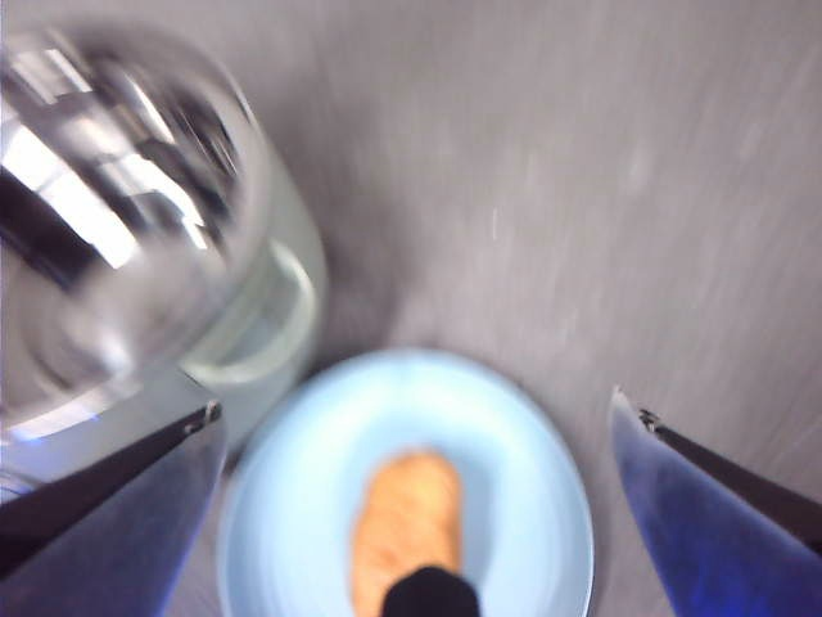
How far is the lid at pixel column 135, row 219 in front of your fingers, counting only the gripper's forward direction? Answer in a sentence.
Only counting the approach direction, the lid at pixel column 135, row 219 is forward of the fingertip plane by 282 mm.
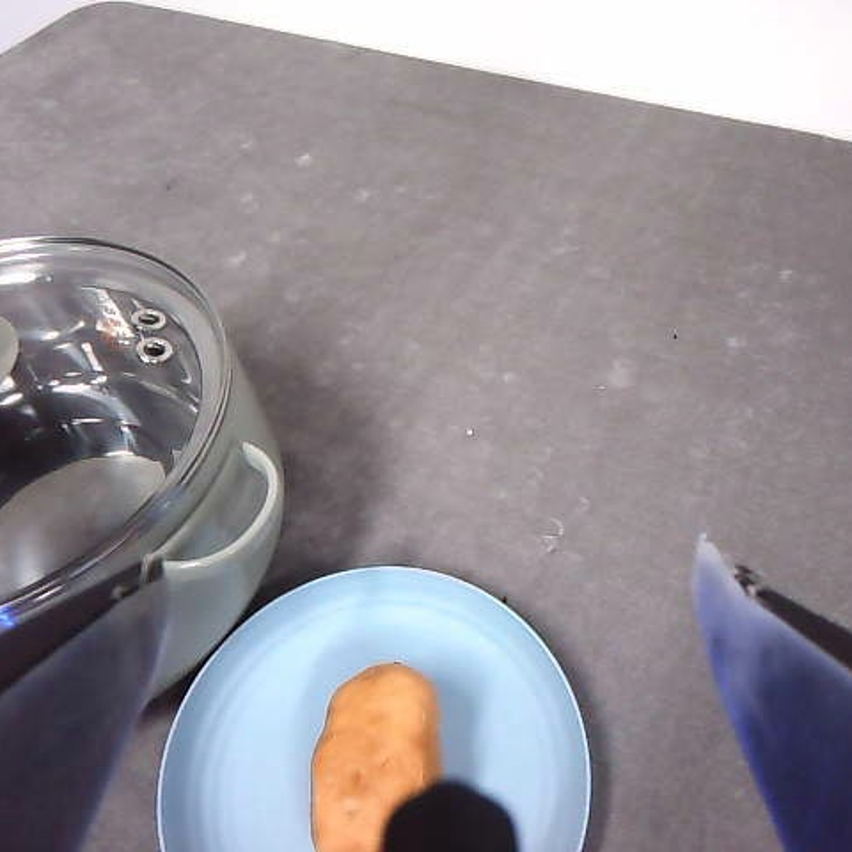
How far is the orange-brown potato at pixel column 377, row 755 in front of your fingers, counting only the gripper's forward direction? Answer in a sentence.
Only counting the approach direction, the orange-brown potato at pixel column 377, row 755 is forward of the fingertip plane by 153 mm.
